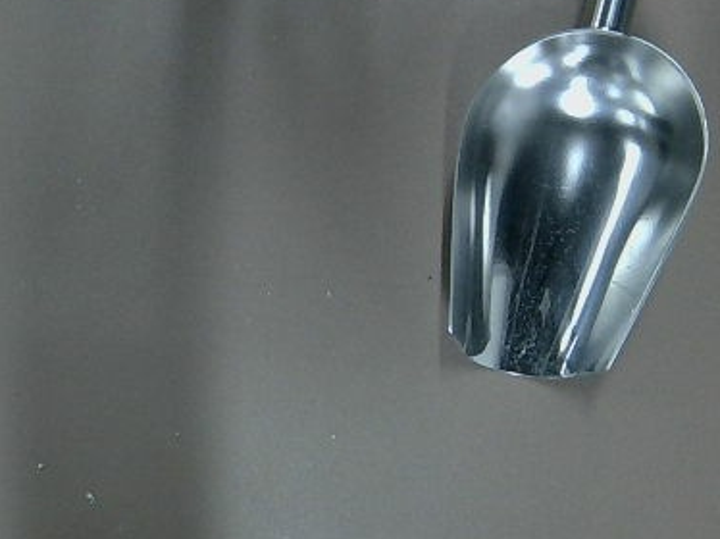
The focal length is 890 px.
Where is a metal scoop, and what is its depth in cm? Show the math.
Location: (586, 137)
Endpoints: (516, 54), (706, 135)
Size in pixels = √((706 − 516)² + (135 − 54)²) = 207 px
Actual size ≈ 8.0 cm
Depth = focal length × actual size / size in pixels = 890 × 8.0 / 207 = 34.4 cm
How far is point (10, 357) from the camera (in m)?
0.407
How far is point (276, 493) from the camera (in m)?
0.397
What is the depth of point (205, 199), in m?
0.404
